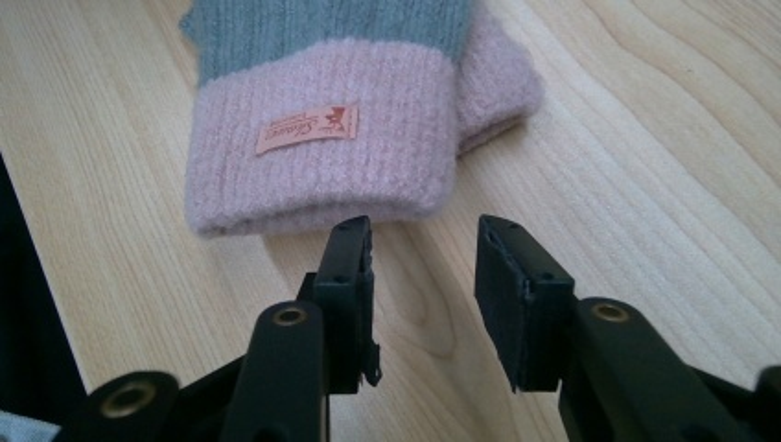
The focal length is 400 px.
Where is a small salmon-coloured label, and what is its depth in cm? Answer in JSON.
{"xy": [321, 124], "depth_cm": 10.9}
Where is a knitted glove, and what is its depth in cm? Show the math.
Location: (299, 56)
Opposite edges: (194, 117), (455, 117)
Size in pixels = 455 − 194 = 261 px
Physical size ≈ 8.0 cm
Depth = focal length × physical size / size in pixels = 400 × 8.0 / 261 = 12.3 cm
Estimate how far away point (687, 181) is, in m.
0.129
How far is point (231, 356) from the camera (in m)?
0.136
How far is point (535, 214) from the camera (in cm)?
13.4
